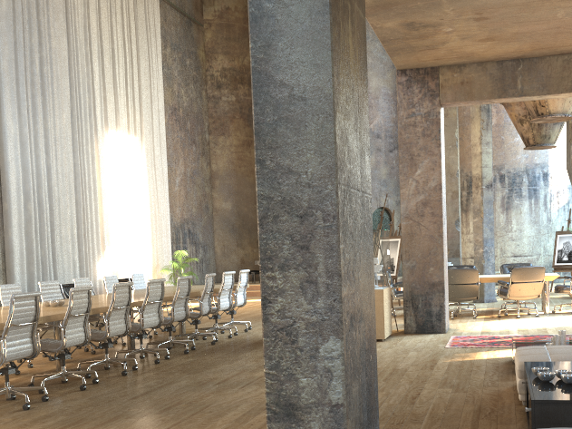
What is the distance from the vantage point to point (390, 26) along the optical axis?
958cm

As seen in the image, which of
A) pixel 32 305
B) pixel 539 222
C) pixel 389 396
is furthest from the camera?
pixel 539 222

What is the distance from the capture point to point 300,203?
4241 mm

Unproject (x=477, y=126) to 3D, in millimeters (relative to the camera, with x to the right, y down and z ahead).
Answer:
(4147, -1882, 17512)

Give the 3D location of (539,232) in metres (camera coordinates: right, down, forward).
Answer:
(7.75, 0.56, 24.22)

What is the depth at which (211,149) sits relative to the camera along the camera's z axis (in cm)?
2718

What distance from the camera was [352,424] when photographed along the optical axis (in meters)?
4.29

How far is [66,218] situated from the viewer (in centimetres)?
1767

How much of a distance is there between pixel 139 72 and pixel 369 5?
13963mm

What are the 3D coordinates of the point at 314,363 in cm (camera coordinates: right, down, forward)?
(15, 79, 419)

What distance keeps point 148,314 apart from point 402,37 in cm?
460

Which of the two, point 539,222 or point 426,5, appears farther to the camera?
point 539,222

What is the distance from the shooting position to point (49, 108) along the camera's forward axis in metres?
17.4

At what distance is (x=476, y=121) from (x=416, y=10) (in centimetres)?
899

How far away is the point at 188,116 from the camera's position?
25473 mm

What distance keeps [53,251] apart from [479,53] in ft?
33.1

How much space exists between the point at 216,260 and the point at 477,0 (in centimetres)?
1920

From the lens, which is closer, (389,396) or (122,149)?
(389,396)

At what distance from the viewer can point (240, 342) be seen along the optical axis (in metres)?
11.5

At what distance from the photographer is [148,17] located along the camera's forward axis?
22743 mm

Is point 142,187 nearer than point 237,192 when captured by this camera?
Yes

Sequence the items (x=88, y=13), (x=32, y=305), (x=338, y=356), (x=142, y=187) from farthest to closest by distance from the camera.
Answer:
(x=142, y=187), (x=88, y=13), (x=32, y=305), (x=338, y=356)

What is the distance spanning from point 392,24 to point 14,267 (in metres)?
9.54
